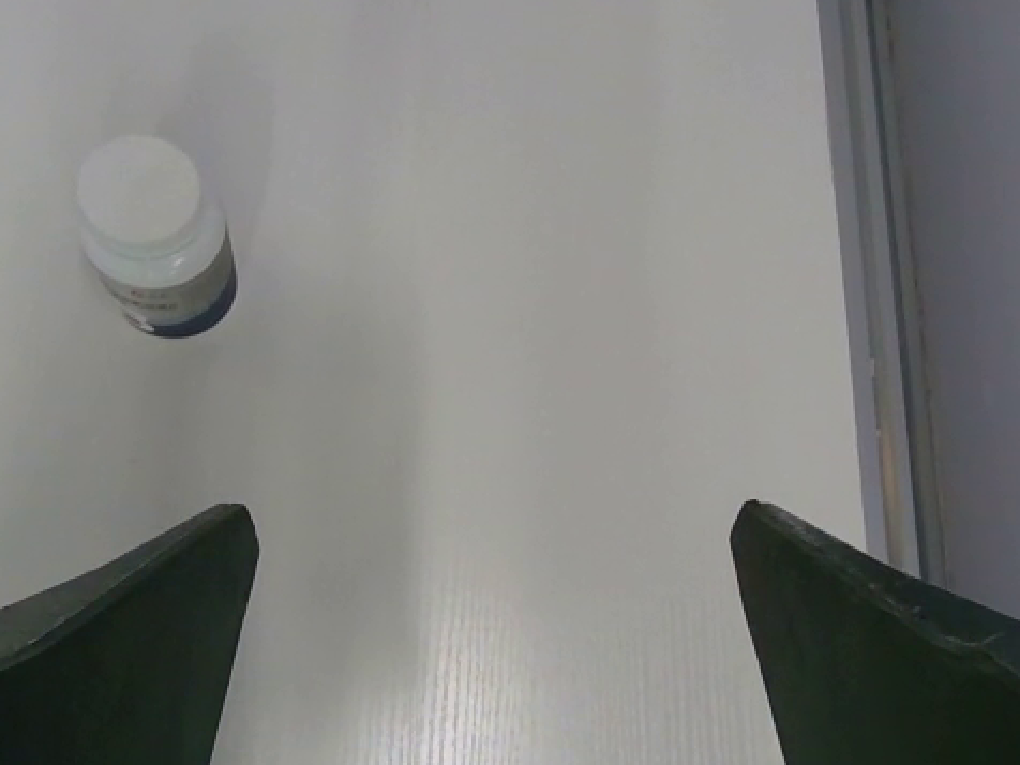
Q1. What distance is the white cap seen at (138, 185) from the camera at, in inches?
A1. 10.8 inches

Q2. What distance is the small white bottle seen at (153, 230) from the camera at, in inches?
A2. 10.7 inches

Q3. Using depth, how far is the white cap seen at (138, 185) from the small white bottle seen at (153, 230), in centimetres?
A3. 1.6 centimetres

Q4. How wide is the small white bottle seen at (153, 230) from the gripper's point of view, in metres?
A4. 0.048 metres

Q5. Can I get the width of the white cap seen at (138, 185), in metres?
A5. 0.038 metres

